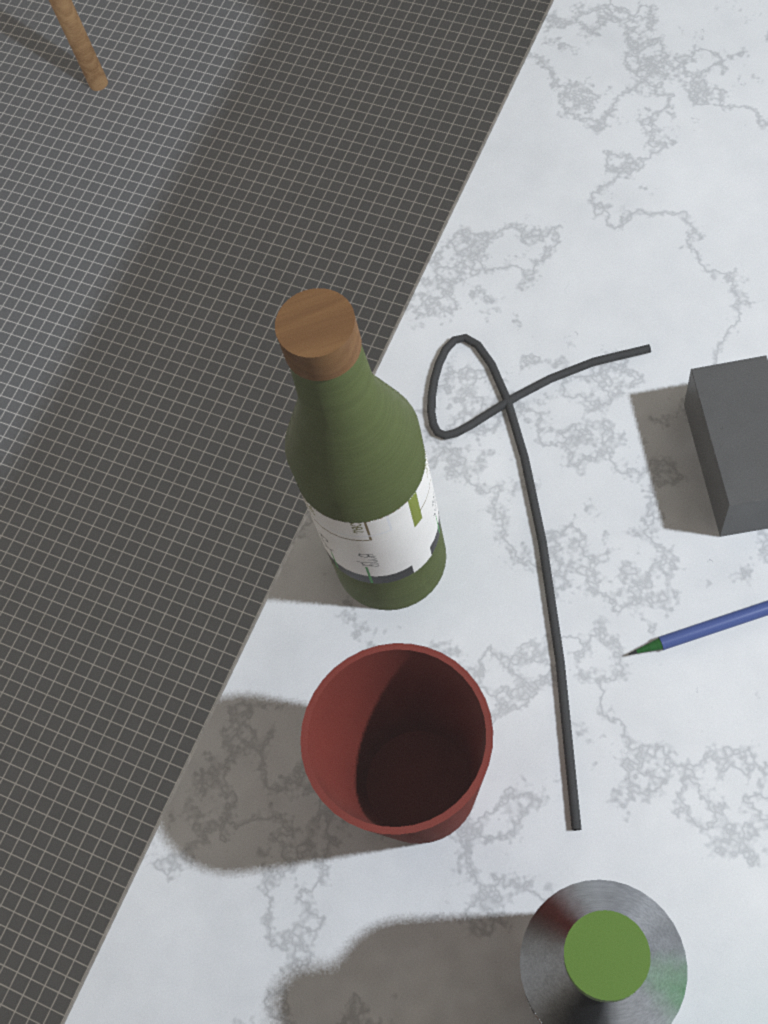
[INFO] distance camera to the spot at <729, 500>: 0.615 m
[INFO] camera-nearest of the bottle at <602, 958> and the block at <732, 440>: the bottle
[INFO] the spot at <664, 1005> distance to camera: 0.461 m
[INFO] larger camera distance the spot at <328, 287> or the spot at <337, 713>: the spot at <328, 287>
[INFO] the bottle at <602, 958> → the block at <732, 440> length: 0.289 m
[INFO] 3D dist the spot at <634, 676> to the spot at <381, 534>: 0.157 m
